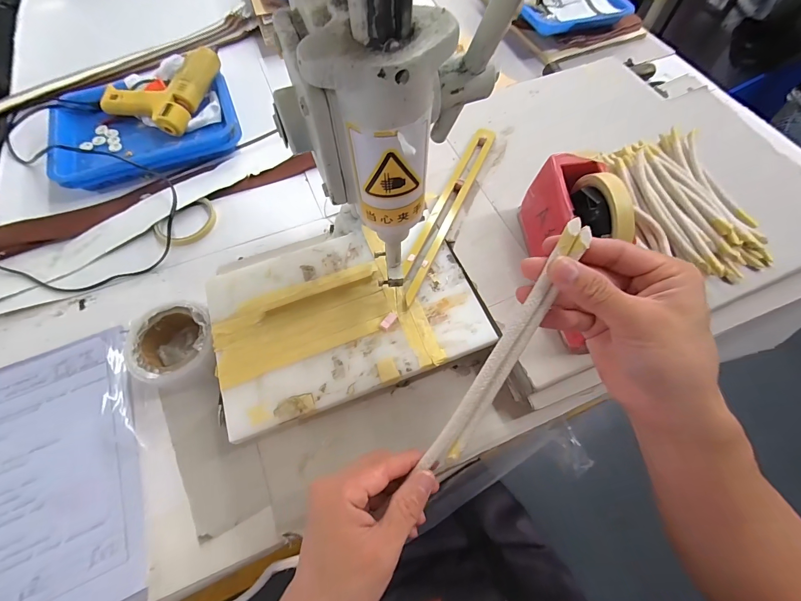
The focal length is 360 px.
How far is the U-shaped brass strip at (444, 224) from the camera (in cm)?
47.8
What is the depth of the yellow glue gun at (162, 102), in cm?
61.8
